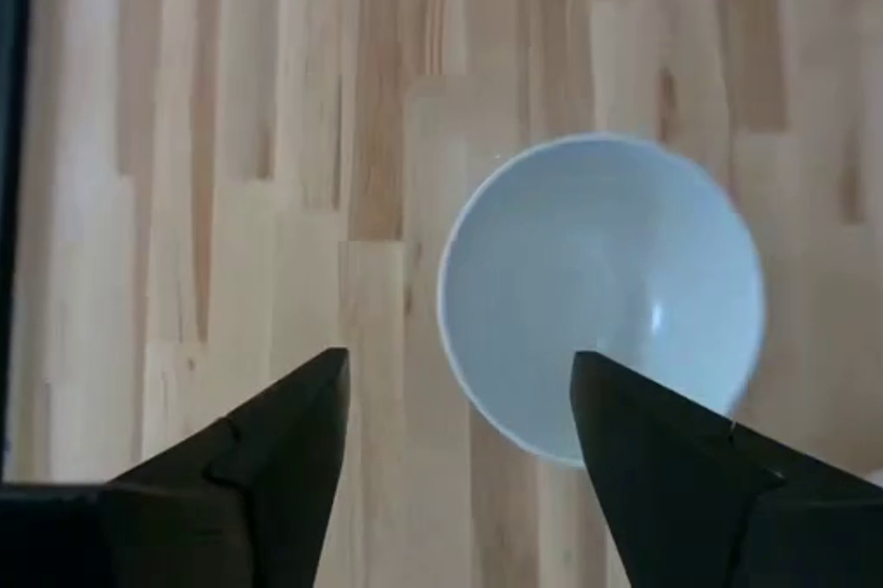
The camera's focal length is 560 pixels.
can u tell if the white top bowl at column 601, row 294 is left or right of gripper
Right
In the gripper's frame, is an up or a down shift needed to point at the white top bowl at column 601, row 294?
Down
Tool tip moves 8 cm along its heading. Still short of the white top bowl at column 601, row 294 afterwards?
Yes
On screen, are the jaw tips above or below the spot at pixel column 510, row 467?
Above
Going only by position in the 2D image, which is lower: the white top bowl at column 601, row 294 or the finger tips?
The finger tips
